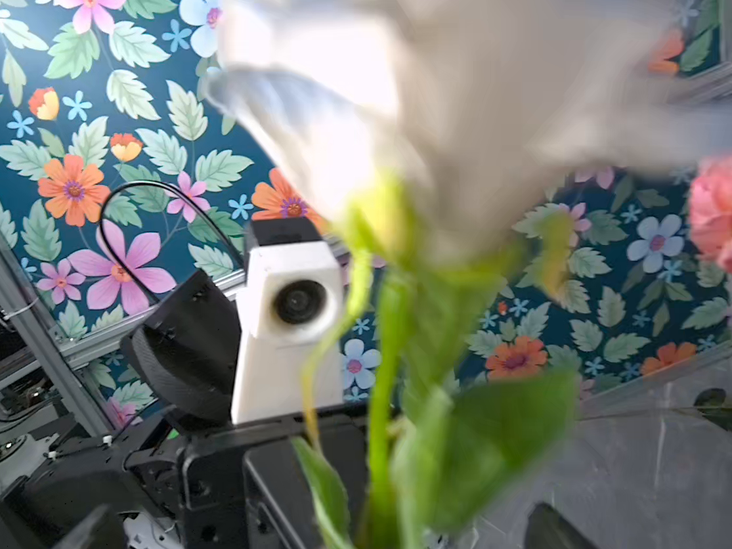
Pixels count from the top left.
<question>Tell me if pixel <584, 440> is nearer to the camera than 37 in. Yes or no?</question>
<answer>yes</answer>
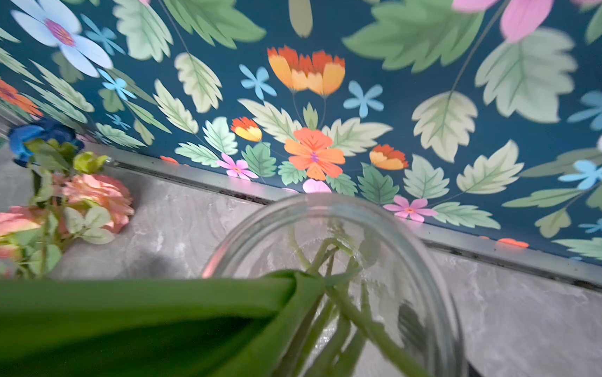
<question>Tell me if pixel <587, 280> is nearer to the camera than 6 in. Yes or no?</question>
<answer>no</answer>
